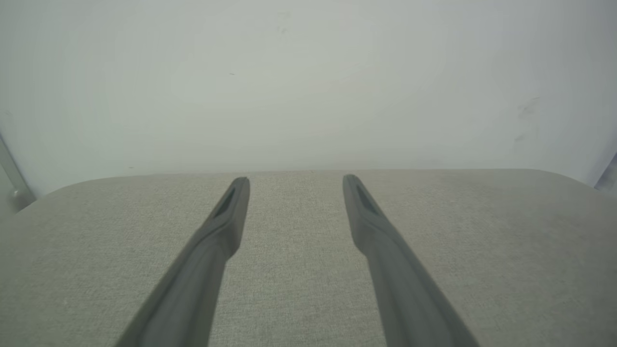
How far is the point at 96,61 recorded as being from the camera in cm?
47.8

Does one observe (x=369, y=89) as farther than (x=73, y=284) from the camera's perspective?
Yes

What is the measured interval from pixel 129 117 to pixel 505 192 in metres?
0.794

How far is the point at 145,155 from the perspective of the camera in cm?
58.6

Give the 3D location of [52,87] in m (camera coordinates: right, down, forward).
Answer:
(-0.559, -0.168, 0.487)

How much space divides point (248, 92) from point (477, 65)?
0.588 meters

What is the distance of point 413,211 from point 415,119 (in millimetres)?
379

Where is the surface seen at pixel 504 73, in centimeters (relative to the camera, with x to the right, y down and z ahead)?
(53.0, -24.5, 62.2)

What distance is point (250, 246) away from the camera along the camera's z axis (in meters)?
0.271

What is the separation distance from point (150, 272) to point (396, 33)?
0.628m

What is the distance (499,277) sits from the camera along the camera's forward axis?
9.68 inches

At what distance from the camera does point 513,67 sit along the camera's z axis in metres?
0.616

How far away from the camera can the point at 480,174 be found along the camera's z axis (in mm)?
482

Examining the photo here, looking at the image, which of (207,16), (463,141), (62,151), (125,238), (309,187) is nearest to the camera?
(125,238)

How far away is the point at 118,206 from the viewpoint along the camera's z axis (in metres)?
0.335

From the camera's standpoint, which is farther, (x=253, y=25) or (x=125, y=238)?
(x=253, y=25)

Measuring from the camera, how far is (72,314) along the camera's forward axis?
0.190 m

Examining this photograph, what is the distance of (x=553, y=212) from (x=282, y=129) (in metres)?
0.542

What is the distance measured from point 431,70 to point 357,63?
0.637 feet

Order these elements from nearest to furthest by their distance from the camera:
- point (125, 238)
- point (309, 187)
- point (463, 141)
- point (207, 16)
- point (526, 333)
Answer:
point (526, 333) < point (125, 238) < point (309, 187) < point (207, 16) < point (463, 141)

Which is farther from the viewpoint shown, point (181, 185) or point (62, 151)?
point (62, 151)

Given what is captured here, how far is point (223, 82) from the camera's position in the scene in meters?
0.533

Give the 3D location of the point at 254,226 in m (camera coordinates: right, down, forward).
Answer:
(-0.068, 0.079, 0.301)
